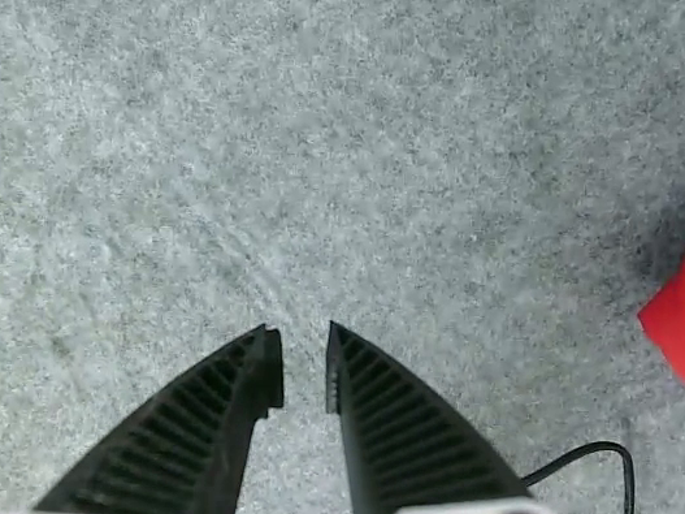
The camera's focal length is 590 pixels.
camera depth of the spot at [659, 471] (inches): 10.4
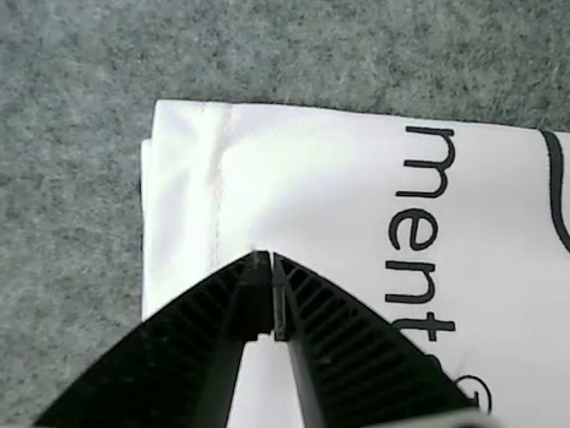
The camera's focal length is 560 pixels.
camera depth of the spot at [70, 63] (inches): 6.3
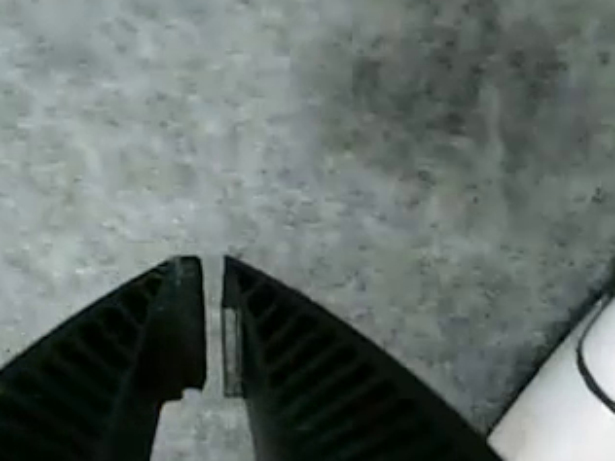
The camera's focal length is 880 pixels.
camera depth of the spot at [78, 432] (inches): 3.8
